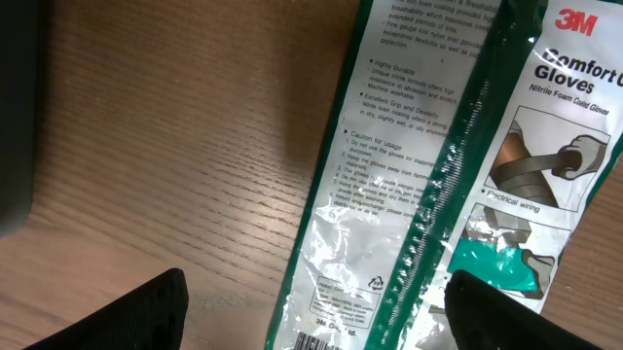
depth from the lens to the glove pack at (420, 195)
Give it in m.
0.152 m
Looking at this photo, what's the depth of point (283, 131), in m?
0.163 m
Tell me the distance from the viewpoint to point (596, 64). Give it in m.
0.130 m
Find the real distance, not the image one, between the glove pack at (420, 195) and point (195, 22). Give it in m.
0.139 m
